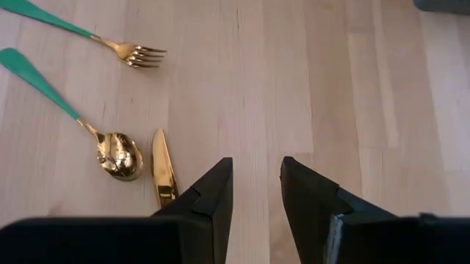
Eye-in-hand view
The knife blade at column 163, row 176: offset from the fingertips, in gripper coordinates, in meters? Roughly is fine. left: 0.07 meters, down: 0.05 meters, forward: 0.09 meters
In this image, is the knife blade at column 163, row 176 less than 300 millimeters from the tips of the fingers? yes
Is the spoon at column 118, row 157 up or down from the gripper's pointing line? down
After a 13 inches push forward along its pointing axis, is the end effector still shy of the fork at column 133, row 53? no
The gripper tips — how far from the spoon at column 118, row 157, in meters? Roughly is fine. around 0.14 meters
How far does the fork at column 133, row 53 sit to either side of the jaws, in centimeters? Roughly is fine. left: 11 centimeters
